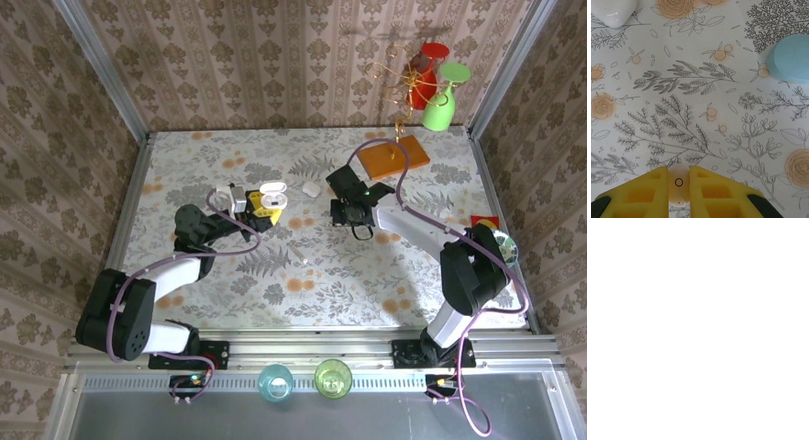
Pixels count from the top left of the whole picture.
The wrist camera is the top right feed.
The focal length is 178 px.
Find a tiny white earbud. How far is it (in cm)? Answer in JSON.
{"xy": [679, 190], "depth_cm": 9.2}
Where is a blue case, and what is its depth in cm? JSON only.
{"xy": [797, 59], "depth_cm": 15.3}
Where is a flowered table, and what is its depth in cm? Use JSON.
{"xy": [679, 90], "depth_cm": 18.8}
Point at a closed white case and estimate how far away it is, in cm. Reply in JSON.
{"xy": [609, 11], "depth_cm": 17.7}
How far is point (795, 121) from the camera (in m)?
0.18
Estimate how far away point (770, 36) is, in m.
0.18
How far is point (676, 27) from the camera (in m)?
0.19
